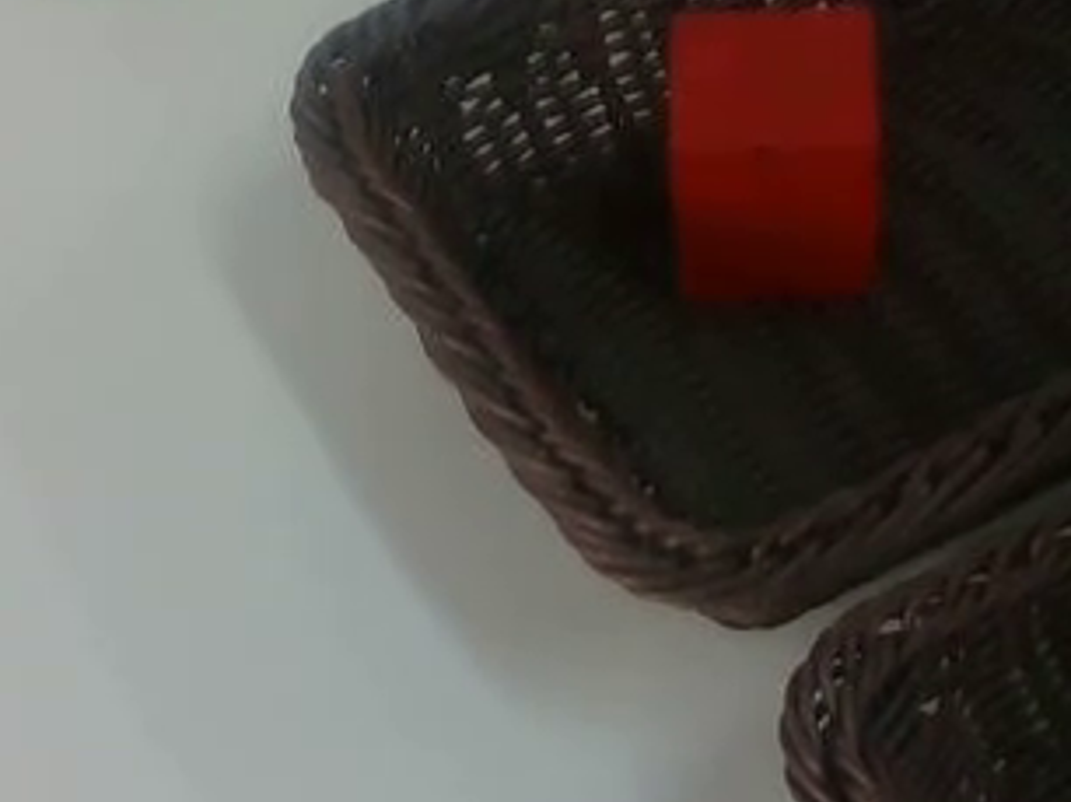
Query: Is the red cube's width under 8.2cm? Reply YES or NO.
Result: YES
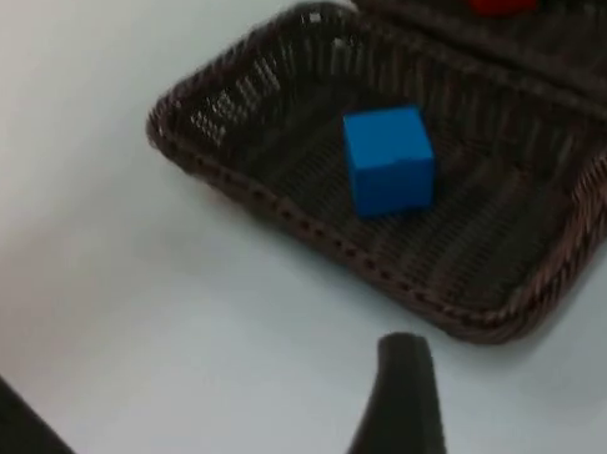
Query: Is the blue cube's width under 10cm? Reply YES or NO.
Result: YES
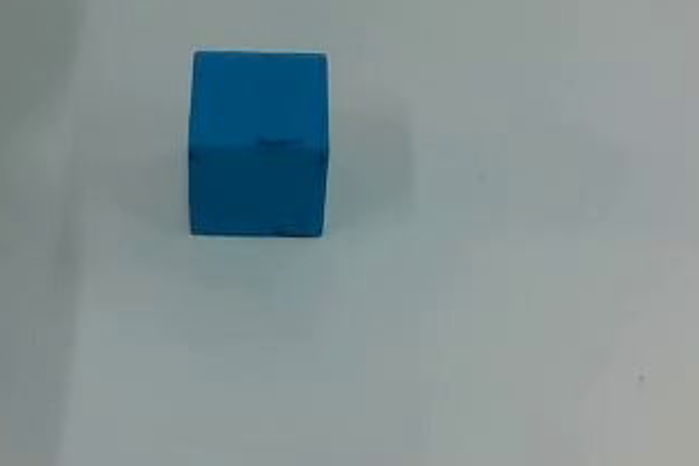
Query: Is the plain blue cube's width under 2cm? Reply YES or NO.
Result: NO
